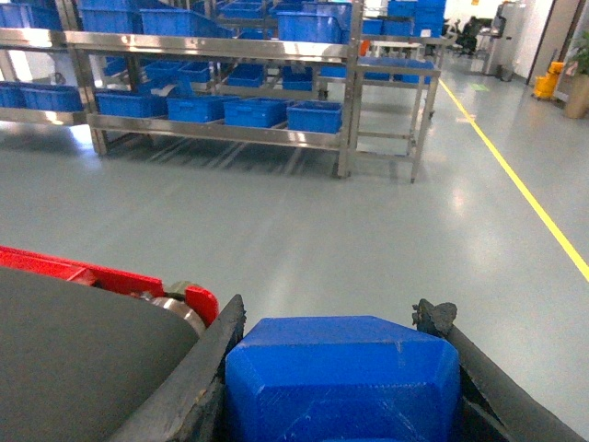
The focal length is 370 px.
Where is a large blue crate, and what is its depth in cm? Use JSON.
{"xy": [307, 379], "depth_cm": 6.2}
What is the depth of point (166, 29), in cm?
238.0
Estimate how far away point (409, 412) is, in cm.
6.2
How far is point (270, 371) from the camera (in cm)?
6.4
